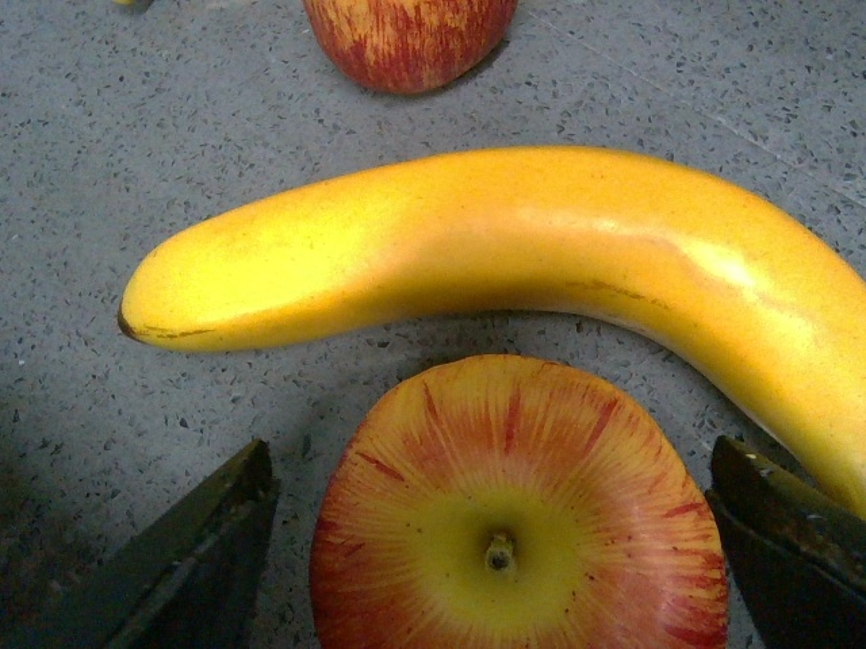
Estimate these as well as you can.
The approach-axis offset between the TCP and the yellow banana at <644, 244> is three centimetres.
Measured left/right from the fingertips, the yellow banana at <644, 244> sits four centimetres to the right.
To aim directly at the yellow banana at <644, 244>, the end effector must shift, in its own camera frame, up.
